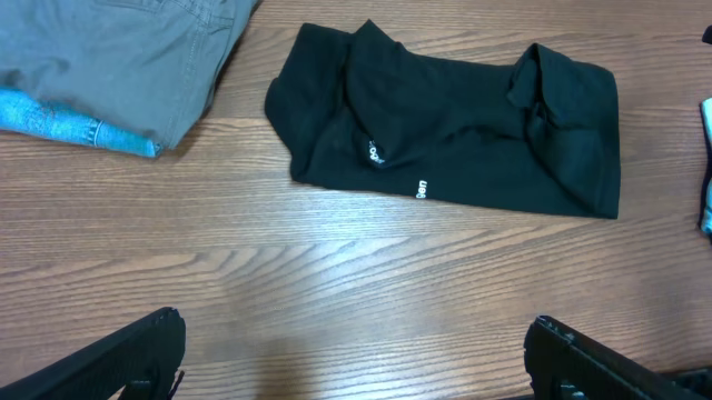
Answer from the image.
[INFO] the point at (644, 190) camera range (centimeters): 51.4
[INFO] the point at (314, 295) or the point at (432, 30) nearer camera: point at (314, 295)
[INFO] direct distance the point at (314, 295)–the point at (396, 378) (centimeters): 13.8
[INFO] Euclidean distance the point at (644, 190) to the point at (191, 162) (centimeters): 61.6
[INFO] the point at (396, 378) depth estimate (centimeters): 42.3
